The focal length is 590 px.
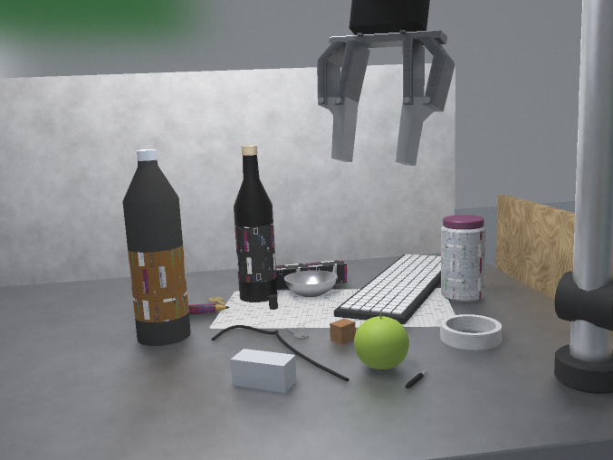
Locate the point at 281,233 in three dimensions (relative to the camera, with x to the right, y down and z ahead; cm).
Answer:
(-6.5, 0.8, 152.1)

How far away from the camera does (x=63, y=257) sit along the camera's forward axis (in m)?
1.457

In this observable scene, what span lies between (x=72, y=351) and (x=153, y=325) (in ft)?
0.443

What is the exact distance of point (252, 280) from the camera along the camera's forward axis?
1146mm

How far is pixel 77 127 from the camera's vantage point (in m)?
1.406

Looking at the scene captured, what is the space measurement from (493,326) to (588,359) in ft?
0.647

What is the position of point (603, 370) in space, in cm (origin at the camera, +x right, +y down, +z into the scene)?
(36.3, 17.2, 72.2)

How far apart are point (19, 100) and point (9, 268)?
0.403m

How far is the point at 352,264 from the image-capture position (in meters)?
1.411

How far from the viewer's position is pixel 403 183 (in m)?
1.542

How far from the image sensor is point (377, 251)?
1.566 m

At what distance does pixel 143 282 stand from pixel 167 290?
0.039 metres

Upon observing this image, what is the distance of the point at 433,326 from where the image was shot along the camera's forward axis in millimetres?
984

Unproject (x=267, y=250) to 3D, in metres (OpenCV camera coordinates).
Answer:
(-0.075, 0.040, 1.145)

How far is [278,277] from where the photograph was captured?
1.235 meters

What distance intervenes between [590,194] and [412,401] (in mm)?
329

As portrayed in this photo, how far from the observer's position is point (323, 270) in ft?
4.099

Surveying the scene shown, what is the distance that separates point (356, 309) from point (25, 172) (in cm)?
88.5
